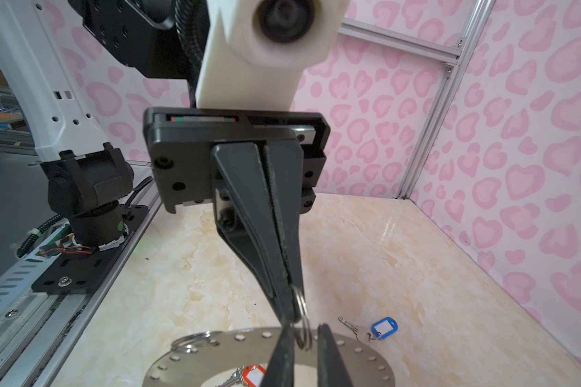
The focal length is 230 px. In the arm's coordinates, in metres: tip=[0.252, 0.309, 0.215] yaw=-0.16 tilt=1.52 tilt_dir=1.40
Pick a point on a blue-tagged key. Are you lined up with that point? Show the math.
Blue-tagged key: pixel (381, 327)
Where the gripper would land if lowered straight down: (302, 337)
Gap right in the picture: about 0.158 m
Gap up in the picture: about 0.158 m
Picture right, in the arm's axes = (cos(yaw), sin(yaw)) = (cos(-0.16), sin(-0.16)) = (0.987, -0.159)
Picture up, in the arm's axes = (-sin(yaw), cos(yaw)) = (0.159, 0.987)
Move = gap right * picture right + gap up * picture up = 0.158 * (0.987, -0.159) + 0.158 * (0.159, 0.987) = (0.181, 0.131) m
New position = tip + move = (0.252, 0.309) + (0.181, 0.131) = (0.433, 0.440) m
Distance to move = sqrt(0.181^2 + 0.131^2) = 0.223 m
Lined up (within 0.02 m)? 0.223 >= 0.02, so no
